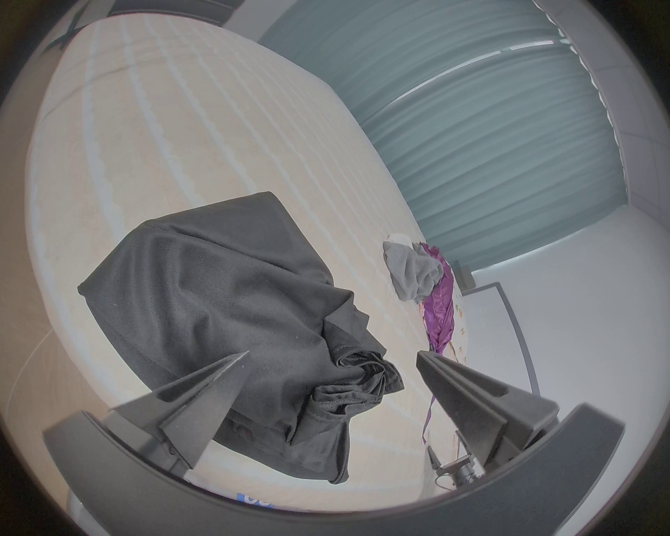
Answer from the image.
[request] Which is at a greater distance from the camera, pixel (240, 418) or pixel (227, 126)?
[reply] pixel (227, 126)
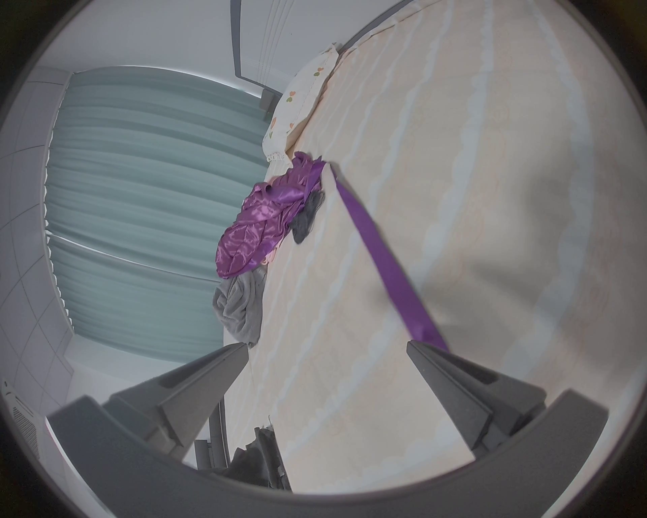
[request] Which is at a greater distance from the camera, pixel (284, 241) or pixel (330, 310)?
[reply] pixel (284, 241)
